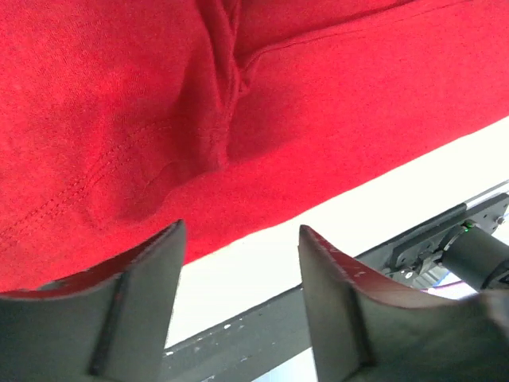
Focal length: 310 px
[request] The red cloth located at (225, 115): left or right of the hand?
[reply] Left
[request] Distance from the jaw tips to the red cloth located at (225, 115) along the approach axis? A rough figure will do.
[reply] 2 in
